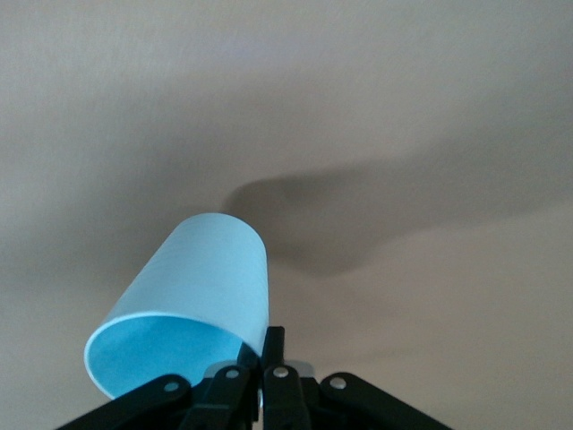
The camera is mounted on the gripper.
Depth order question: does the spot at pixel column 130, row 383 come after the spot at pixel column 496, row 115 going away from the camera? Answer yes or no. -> no
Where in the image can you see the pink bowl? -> pink bowl not found
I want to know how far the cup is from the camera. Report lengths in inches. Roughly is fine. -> 5
